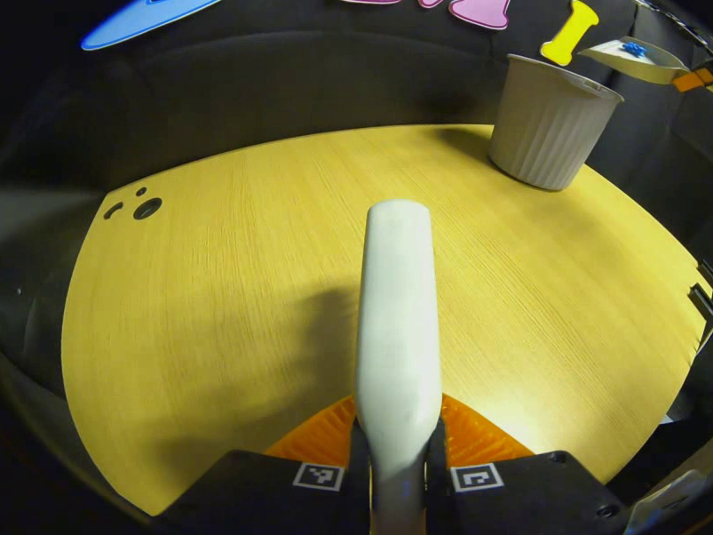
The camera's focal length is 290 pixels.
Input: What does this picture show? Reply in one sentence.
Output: A gripper with orange fingers holds a long, smooth white object over a light wooden tabletop, with a ribbed pot-like container near the far edge.
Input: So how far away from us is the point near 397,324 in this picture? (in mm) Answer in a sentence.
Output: The point near 397,324 appears at a camera distance of 115 mm.
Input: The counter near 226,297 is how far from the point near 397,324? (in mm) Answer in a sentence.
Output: Between the point near 397,324 and the counter near 226,297, the distance is 198 mm.
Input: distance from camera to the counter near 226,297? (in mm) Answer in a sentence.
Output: In camera coordinates, the counter near 226,297 has a depth of 253 mm.
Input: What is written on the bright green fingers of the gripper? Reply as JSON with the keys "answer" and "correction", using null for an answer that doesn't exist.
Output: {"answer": null, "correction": "The gripper's fingers are orange, not bright green, and no writing can be seen on them."}
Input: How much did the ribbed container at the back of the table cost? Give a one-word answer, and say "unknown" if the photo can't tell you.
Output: Unknown
